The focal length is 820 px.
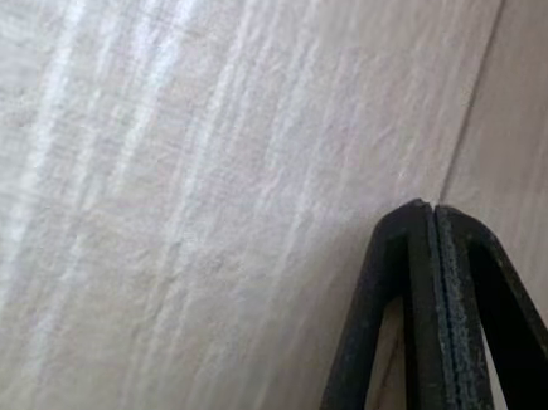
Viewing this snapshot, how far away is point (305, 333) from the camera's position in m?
0.131

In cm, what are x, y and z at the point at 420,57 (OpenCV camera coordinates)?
(2.6, -2.6, 14.7)

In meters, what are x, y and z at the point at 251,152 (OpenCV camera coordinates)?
(-0.003, -0.008, 0.132)

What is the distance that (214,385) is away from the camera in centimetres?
12.6

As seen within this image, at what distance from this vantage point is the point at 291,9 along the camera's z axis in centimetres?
13.7

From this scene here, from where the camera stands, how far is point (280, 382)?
0.129m

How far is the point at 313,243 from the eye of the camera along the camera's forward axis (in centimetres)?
13.4

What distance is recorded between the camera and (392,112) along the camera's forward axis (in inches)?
5.63

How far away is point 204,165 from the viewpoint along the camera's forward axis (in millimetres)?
128

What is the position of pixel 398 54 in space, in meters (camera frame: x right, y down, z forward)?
(0.022, -0.026, 0.145)

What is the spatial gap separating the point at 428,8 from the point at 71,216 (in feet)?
0.240

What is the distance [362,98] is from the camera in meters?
0.141

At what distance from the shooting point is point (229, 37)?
0.133 meters
